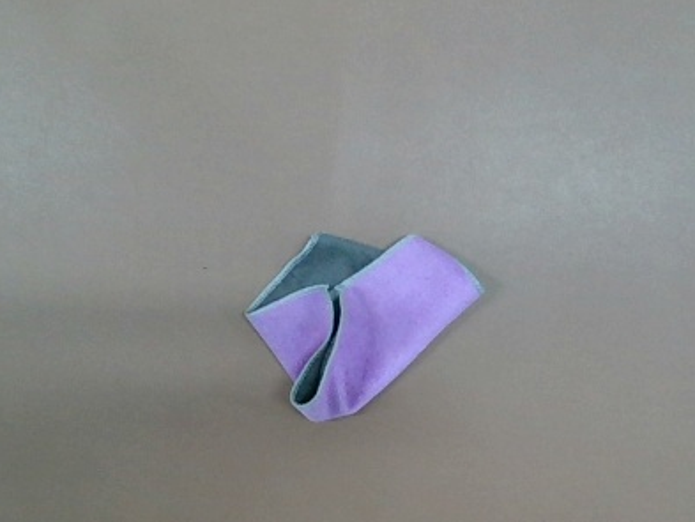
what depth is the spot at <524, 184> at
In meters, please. 0.587
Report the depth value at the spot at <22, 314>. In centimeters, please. 65.5
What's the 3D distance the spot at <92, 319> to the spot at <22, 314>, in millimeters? 65
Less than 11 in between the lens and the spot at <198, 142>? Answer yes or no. No.
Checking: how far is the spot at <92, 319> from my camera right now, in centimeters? 64.6
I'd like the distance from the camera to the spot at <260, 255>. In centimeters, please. 62.3
